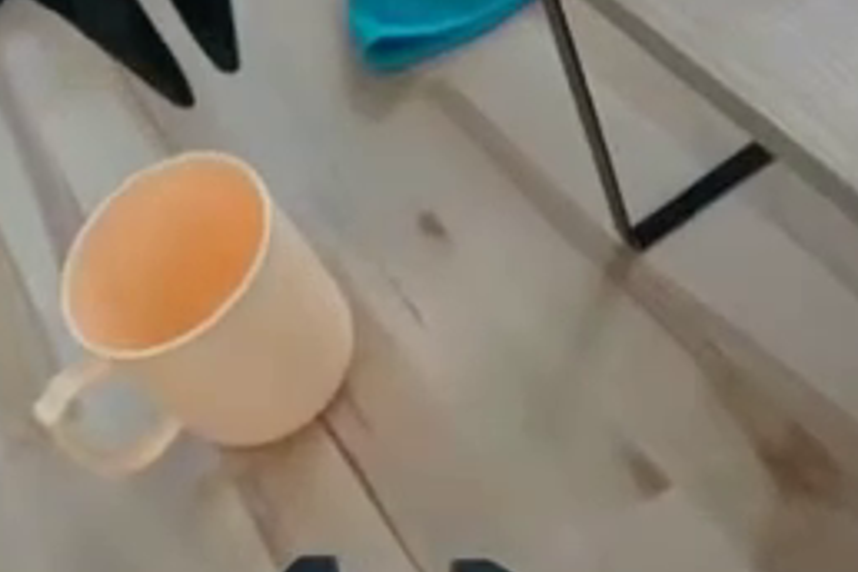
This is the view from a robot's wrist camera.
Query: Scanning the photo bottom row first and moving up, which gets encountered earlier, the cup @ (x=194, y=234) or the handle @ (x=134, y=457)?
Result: the handle
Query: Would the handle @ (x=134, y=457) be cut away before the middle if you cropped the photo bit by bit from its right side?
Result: no
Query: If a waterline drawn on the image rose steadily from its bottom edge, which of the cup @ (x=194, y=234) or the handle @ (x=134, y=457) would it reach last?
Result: the cup
